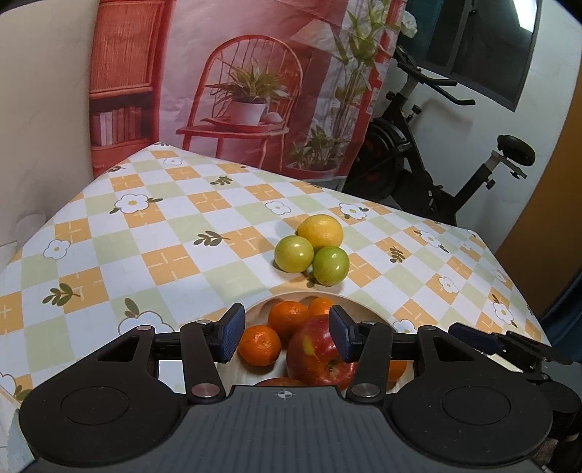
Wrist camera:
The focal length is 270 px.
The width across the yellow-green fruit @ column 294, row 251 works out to 47 mm.
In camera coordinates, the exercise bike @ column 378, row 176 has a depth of 1403 mm.
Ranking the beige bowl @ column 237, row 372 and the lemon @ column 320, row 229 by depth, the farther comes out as the lemon.
